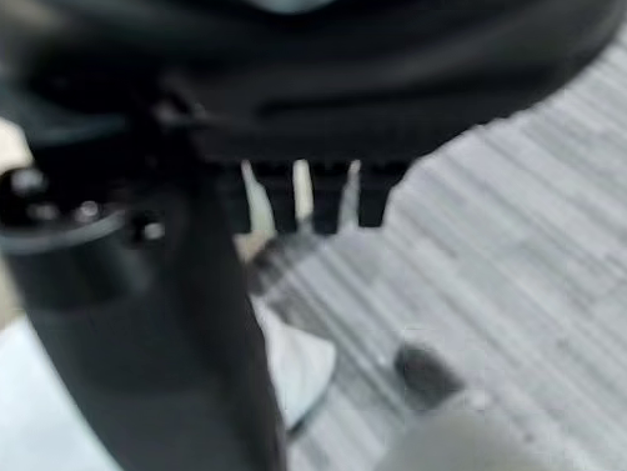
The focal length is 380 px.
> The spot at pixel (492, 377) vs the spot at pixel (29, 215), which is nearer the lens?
the spot at pixel (29, 215)
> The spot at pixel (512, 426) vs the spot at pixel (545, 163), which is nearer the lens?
the spot at pixel (512, 426)
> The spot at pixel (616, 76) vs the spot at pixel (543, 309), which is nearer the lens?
the spot at pixel (543, 309)
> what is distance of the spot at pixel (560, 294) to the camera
approx. 55.6 cm
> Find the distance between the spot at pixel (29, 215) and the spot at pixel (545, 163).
approx. 73.1 cm
